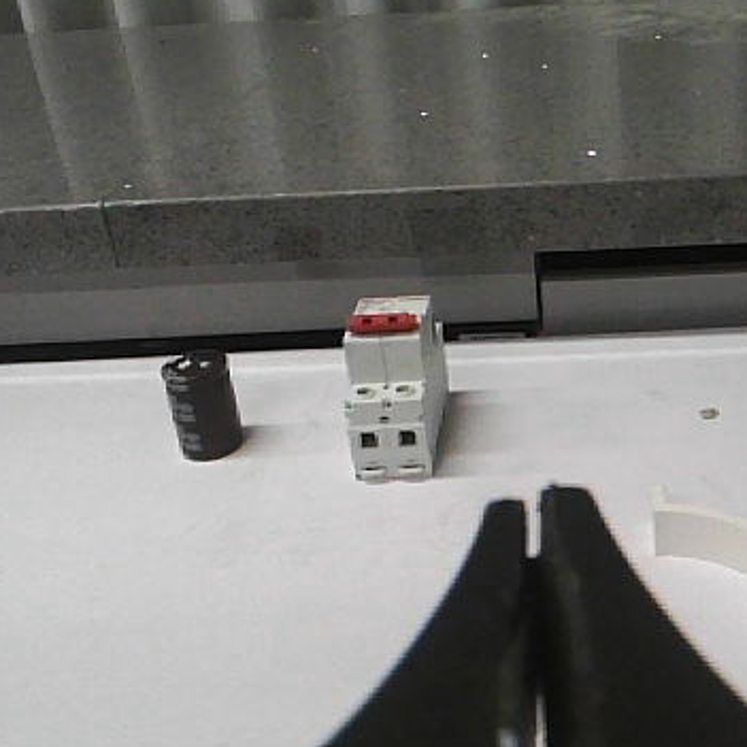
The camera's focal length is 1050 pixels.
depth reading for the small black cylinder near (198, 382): 48.6 centimeters
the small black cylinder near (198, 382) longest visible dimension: 5.2 centimeters
